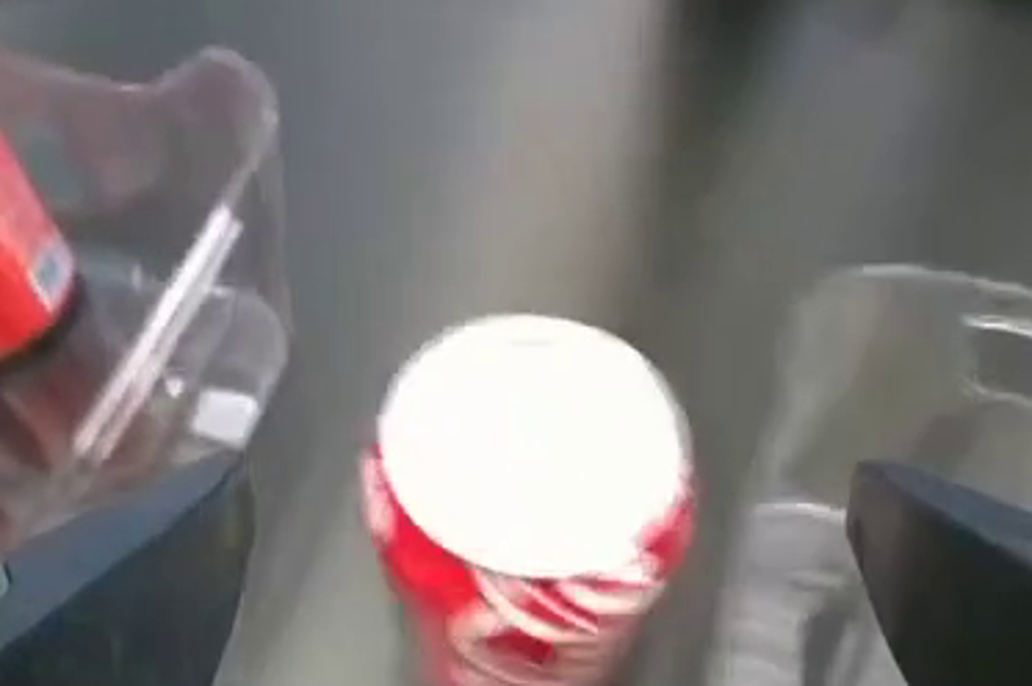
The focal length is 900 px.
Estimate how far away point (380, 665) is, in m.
0.27
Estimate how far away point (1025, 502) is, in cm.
27.3
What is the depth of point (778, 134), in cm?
39.0
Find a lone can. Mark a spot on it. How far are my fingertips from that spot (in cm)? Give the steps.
Where the fingertips would meet: pixel (556, 503), depth ≈ 11.0 cm
Lone can: pixel (532, 518), depth ≈ 16.2 cm
Ahead = object depth − fingertip depth = 16.2 − 11.0 = 5.2 cm
Right of the fingertips ≈ 0.1 cm
Down from the fingertips ≈ 1.2 cm
Distance = √(ahead² + right² + down²) = √(5.2² + 0.1² + 1.2²) = 5.3 cm
